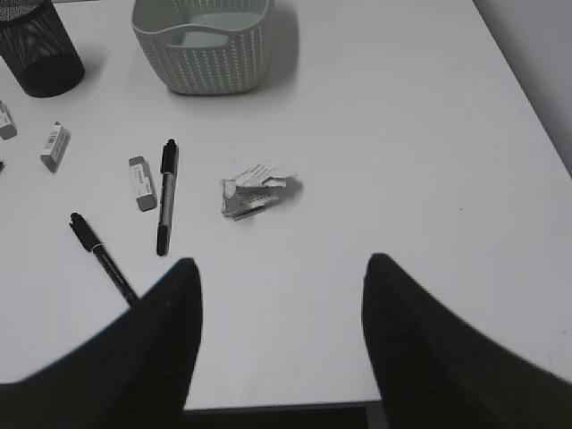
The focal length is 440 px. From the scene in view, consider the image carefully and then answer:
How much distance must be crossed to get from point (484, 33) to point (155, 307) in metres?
0.592

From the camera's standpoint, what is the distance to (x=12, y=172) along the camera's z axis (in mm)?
461

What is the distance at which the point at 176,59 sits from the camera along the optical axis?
466 millimetres

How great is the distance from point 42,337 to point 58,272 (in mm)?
58

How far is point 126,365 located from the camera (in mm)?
71

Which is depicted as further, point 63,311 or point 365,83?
point 365,83

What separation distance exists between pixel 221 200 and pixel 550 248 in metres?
0.292

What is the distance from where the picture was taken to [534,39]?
1.668 feet

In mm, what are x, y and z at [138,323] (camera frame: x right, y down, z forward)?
(-29, 24, 84)

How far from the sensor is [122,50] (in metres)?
0.586

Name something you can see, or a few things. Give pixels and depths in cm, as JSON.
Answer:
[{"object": "small crumpled white waste paper", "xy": [255, 189], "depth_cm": 41.0}]

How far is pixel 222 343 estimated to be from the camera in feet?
1.108

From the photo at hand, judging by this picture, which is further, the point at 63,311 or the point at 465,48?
the point at 465,48

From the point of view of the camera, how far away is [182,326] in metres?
0.101

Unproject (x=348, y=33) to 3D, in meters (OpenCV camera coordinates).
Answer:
(0.079, -0.216, 0.579)

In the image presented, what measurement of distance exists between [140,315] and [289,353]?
0.262 metres

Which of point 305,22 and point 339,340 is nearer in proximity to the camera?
point 339,340

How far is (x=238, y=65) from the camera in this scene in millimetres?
474
